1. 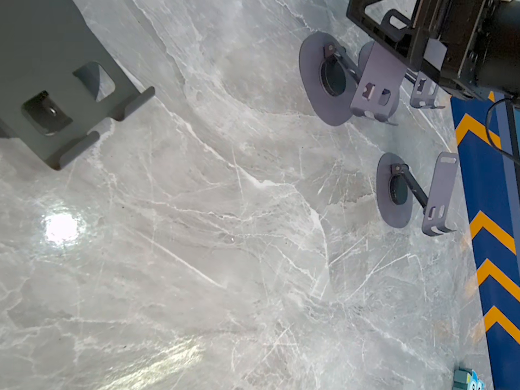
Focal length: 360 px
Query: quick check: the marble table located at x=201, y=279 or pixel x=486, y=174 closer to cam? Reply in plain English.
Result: Weighing the marble table located at x=201, y=279 against pixel x=486, y=174 for camera distance, the nearer is the marble table located at x=201, y=279.
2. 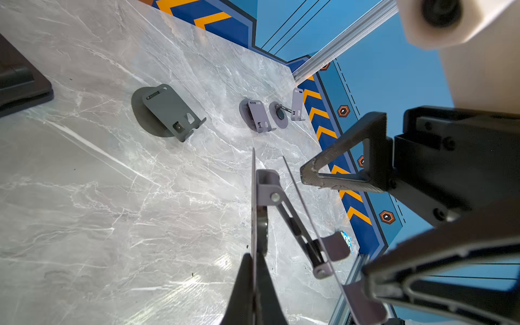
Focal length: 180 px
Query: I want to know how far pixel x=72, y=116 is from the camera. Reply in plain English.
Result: Pixel x=72, y=116 has a depth from the camera of 21.2 centimetres.
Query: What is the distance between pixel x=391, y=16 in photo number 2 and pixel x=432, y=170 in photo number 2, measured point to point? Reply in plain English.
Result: The actual distance between pixel x=391, y=16 in photo number 2 and pixel x=432, y=170 in photo number 2 is close to 68.9 centimetres.
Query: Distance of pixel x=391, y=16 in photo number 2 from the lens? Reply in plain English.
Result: By my estimate, pixel x=391, y=16 in photo number 2 is 57.4 centimetres from the camera.
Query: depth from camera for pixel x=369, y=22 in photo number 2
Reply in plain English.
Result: From the lens, pixel x=369, y=22 in photo number 2 is about 58.9 centimetres away.
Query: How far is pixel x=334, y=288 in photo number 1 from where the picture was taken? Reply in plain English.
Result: From the lens, pixel x=334, y=288 in photo number 1 is about 32.3 centimetres away.
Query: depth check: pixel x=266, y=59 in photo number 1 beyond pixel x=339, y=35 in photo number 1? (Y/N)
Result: N.
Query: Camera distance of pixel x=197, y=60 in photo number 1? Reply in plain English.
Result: The distance between the lens and pixel x=197, y=60 in photo number 1 is 26.0 centimetres.
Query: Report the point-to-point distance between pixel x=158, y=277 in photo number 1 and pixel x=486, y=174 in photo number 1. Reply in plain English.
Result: Pixel x=486, y=174 in photo number 1 lies at a distance from pixel x=158, y=277 in photo number 1 of about 57.8 centimetres.
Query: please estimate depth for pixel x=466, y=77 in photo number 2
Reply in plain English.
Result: Pixel x=466, y=77 in photo number 2 is at a depth of 10.0 centimetres.
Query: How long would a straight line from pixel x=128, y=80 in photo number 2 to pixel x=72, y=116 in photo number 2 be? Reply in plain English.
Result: The Euclidean distance from pixel x=128, y=80 in photo number 2 to pixel x=72, y=116 in photo number 2 measures 8.9 centimetres.
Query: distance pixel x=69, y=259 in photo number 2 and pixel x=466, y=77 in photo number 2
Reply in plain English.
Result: Going straight from pixel x=69, y=259 in photo number 2 to pixel x=466, y=77 in photo number 2 covers 33.3 centimetres.
